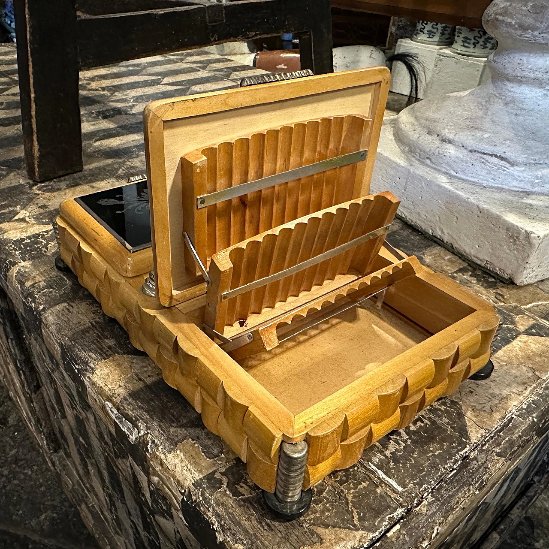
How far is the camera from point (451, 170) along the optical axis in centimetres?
128

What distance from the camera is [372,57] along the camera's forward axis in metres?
3.16

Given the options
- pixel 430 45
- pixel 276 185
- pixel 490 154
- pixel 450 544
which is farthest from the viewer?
pixel 430 45

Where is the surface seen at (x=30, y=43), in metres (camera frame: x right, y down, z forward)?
(-0.59, -0.56, 1.22)

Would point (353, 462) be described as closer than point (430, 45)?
Yes

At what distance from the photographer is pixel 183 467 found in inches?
28.1

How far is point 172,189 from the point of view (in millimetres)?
669

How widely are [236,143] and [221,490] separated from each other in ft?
1.53

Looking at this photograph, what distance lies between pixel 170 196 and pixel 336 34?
3.08 meters

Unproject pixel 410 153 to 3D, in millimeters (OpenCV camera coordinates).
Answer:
(365, -325, 1366)

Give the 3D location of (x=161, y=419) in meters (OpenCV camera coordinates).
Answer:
(-0.18, 0.22, 0.79)

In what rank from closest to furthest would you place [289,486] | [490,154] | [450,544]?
[289,486] < [450,544] < [490,154]

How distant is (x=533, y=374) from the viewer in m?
0.92

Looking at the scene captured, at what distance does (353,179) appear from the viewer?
0.83 meters

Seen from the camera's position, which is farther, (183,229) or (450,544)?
(450,544)

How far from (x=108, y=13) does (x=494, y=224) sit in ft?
5.86

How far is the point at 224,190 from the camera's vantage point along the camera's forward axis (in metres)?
0.68

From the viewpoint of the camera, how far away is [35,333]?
3.43 ft

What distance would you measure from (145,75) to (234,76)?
16.3 inches

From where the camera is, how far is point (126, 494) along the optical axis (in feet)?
3.08

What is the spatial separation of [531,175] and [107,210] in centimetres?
97

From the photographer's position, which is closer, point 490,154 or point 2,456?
point 490,154

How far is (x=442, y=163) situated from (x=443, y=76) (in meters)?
1.68
